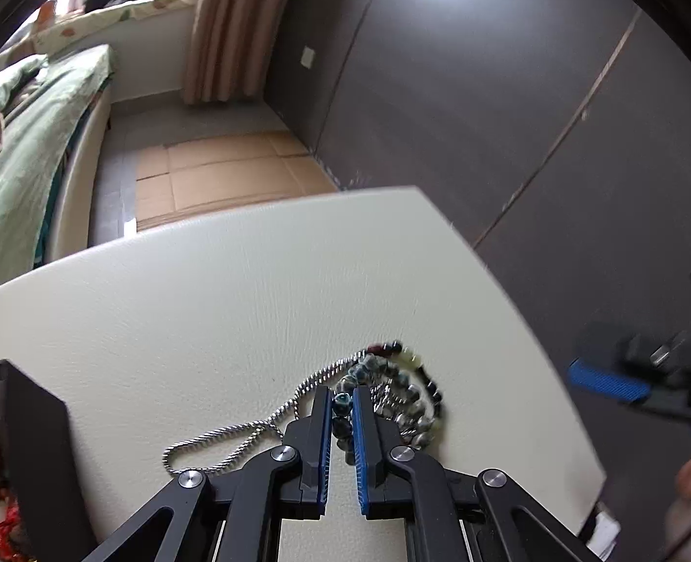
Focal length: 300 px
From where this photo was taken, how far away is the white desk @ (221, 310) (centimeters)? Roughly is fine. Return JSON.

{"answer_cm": 16}

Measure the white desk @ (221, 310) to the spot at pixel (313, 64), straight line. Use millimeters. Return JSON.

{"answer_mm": 1205}

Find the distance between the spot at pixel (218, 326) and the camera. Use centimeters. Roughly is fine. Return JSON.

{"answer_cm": 16}

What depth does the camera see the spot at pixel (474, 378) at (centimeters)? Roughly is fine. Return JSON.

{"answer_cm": 18}

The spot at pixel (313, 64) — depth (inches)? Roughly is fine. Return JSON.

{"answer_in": 38}

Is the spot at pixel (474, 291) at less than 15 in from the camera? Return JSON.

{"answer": true}

